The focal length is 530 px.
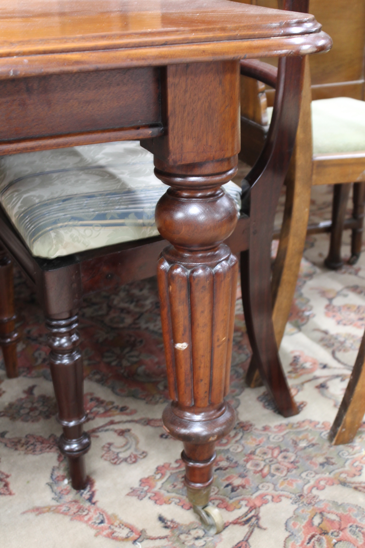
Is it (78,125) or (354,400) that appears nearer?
(78,125)

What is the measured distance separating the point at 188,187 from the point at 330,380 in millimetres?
875

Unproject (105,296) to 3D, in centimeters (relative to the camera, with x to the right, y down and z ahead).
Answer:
(-27, 8, 183)

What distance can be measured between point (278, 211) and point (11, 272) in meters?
1.46

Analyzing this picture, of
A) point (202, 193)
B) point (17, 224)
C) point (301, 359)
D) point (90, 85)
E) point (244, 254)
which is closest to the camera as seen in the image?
point (90, 85)

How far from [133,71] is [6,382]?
1040 mm

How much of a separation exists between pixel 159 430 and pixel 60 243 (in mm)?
573

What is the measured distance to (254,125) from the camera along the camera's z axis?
49.6 inches

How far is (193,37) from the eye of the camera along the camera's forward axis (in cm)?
56

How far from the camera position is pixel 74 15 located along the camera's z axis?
2.36ft

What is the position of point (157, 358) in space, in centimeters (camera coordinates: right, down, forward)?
(-7, 23, 147)

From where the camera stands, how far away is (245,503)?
1003mm

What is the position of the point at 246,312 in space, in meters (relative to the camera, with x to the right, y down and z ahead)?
(0.14, 0.08, 1.15)

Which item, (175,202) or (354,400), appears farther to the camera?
(354,400)

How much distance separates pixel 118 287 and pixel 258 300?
35.6 inches

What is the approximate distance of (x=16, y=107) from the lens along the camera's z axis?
0.56 meters

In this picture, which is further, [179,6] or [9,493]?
[9,493]

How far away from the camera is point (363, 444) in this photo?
116 centimetres

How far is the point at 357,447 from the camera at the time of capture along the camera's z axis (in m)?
1.15

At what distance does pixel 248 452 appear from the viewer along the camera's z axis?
3.70 ft

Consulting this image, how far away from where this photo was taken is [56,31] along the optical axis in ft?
1.92

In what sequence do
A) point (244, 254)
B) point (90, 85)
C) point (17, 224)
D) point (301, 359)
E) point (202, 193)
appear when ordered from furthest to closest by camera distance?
1. point (301, 359)
2. point (244, 254)
3. point (17, 224)
4. point (202, 193)
5. point (90, 85)

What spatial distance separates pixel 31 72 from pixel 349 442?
1.00 meters
